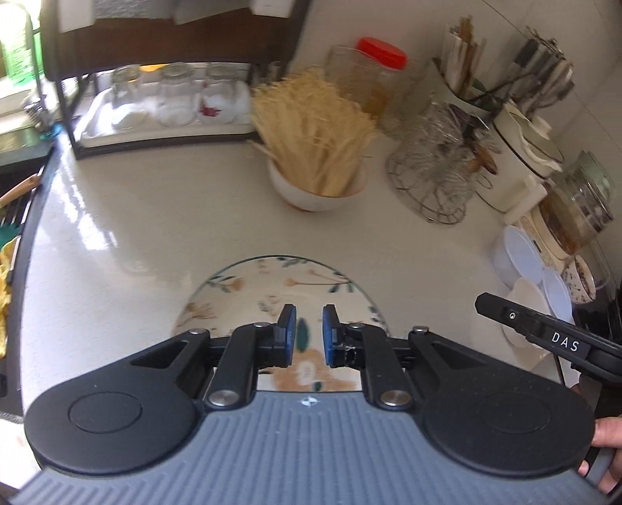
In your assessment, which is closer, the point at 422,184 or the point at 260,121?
the point at 260,121

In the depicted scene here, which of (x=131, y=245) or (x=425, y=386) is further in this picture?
(x=131, y=245)

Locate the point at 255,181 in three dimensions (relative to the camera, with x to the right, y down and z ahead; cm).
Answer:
(-7.3, -8.5, 36.5)

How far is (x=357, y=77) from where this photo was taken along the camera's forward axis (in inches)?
14.91

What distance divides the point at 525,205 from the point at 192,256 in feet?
1.82

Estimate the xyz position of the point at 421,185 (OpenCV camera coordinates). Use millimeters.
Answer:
(163, -92, 406)

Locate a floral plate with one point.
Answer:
(272, 284)

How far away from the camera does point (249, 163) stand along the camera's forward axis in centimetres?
38.0

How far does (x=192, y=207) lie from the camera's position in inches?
12.39

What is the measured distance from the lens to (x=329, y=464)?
4.1 cm

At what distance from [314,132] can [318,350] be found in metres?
0.23

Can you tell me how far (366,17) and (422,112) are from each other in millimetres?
205

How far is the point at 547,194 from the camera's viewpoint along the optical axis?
0.48 metres

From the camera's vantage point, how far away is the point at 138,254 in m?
0.27

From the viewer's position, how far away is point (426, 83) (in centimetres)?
46.6

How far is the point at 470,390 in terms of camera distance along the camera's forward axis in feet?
0.19

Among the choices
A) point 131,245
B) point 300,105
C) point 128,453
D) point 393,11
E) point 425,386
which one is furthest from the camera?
point 393,11

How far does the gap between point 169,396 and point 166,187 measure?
317 millimetres
